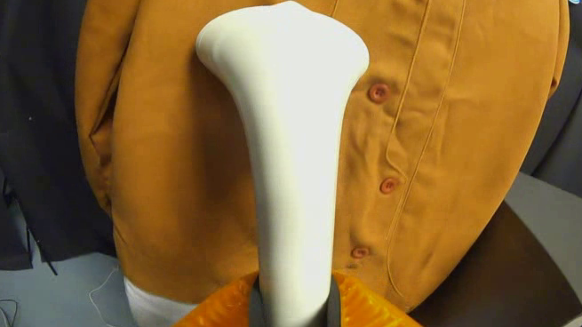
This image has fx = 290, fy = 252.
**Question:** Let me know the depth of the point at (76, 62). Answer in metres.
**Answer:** Its depth is about 0.176 metres.

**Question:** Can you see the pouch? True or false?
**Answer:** False

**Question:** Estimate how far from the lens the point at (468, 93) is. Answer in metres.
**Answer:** I'd estimate 0.187 metres.

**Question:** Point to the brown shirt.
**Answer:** (460, 51)

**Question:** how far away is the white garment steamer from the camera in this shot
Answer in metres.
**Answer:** 0.115 metres.

